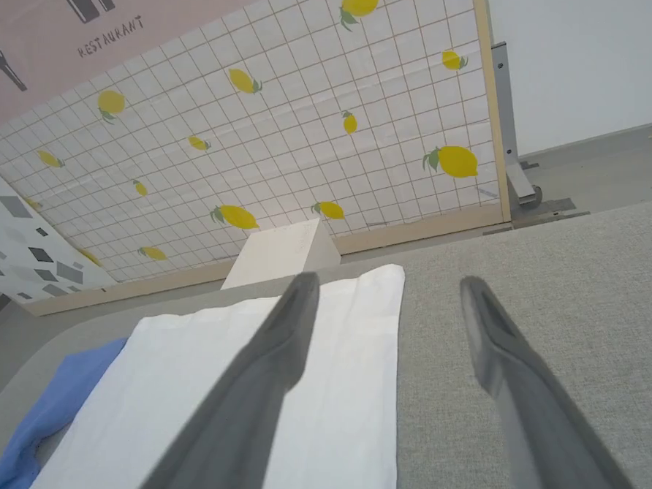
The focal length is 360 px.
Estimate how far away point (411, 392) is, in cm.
26.1
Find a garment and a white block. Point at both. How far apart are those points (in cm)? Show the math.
Garment: pixel (80, 371), depth ≈ 42.5 cm
White block: pixel (284, 251), depth ≈ 88.8 cm
Offset in the image plane ≈ 19.8 cm
Depth offset = 88.8 - 42.5 = 46.3 cm
Distance = √(offset in the image plane² + depth offset²) = √(19.8² + 46.3²) = 50.4 cm
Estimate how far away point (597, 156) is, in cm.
95.8
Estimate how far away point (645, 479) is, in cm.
18.1
